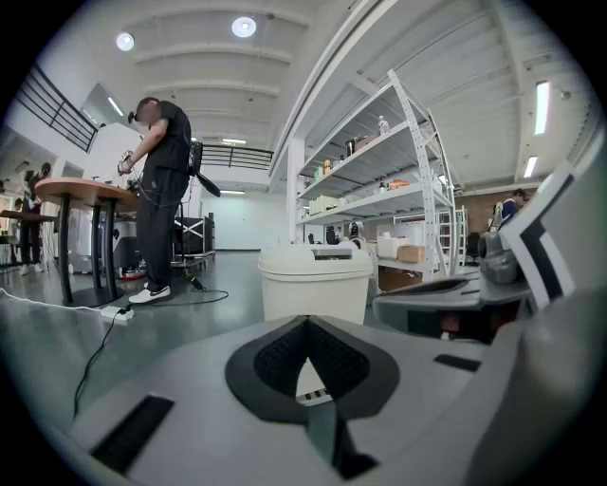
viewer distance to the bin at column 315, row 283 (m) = 0.20
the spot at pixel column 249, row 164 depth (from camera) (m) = 4.05
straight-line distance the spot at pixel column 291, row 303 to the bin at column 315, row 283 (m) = 0.05
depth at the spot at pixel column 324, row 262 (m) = 0.20
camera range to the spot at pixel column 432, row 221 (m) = 0.57
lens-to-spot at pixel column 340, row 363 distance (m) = 0.07
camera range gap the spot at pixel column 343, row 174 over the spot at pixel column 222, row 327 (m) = 0.75
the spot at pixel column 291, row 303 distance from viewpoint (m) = 0.20
